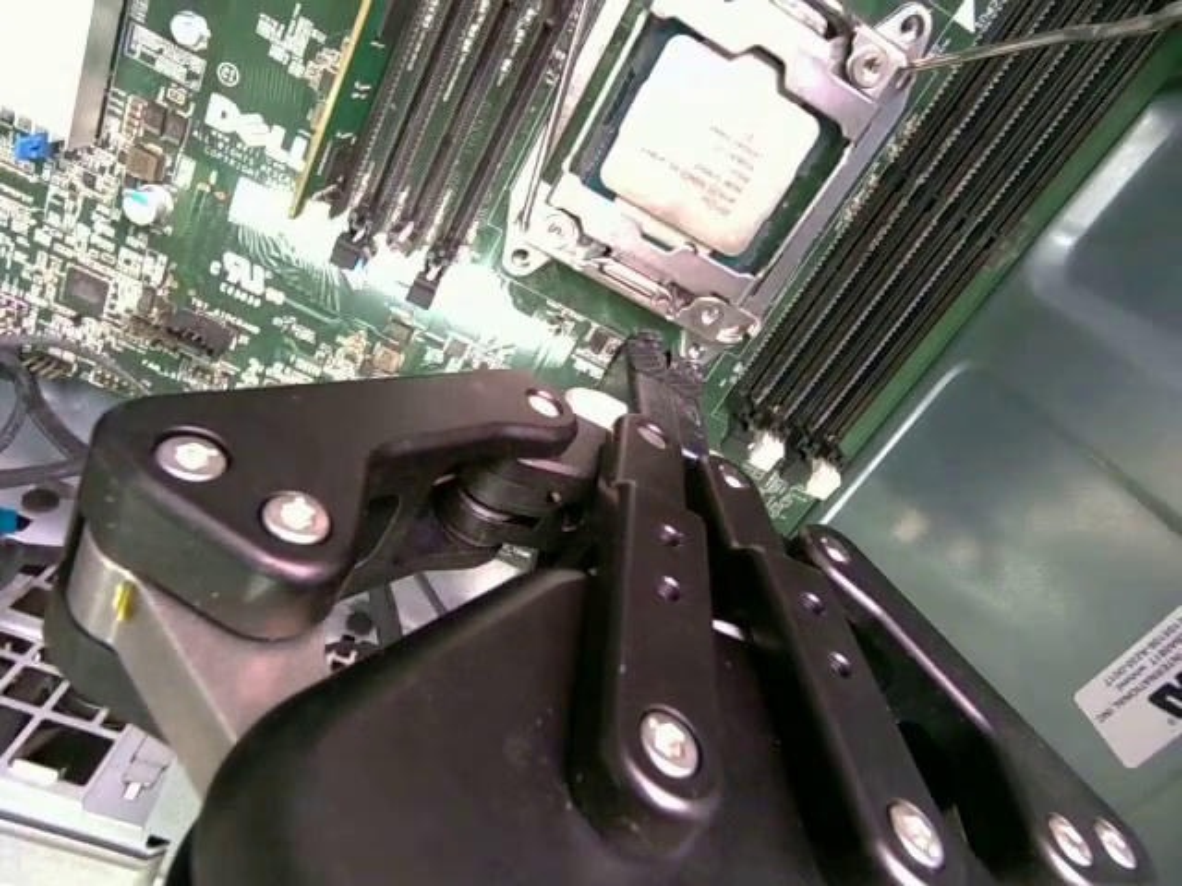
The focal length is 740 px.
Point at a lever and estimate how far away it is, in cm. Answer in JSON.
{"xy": [1040, 39], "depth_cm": 13.4}
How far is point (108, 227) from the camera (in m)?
0.193
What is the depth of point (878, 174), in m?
0.187
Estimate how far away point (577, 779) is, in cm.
6.2
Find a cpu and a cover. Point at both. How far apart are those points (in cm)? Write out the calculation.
Cpu: pixel (711, 139), depth ≈ 17.6 cm
Cover: pixel (843, 174), depth ≈ 18.5 cm
Gap across the image ≈ 3.5 cm
Depth gap = 18.5 - 17.6 = 0.9 cm
Straight-line distance = √(gap across the image² + depth gap²) = √(3.5² + 0.9²) = 3.6 cm
